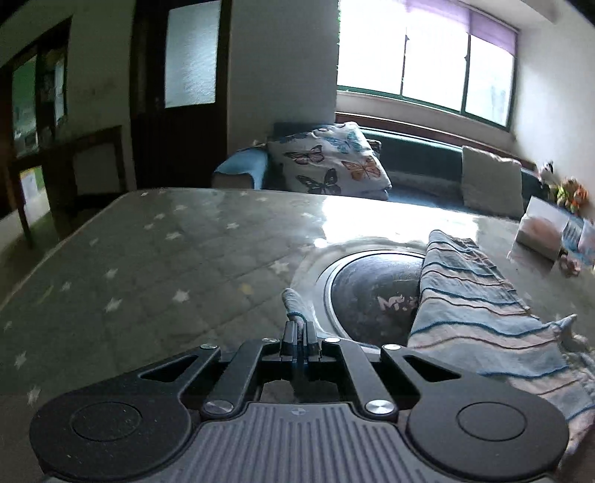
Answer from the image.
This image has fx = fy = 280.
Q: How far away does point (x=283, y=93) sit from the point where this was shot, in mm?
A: 1709 mm
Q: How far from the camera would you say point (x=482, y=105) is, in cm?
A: 209.4 cm
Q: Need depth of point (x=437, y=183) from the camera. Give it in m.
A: 1.784 m
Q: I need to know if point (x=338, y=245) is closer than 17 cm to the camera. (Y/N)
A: N
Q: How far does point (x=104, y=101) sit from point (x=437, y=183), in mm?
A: 2856 mm
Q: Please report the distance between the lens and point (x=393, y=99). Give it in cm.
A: 215.5 cm
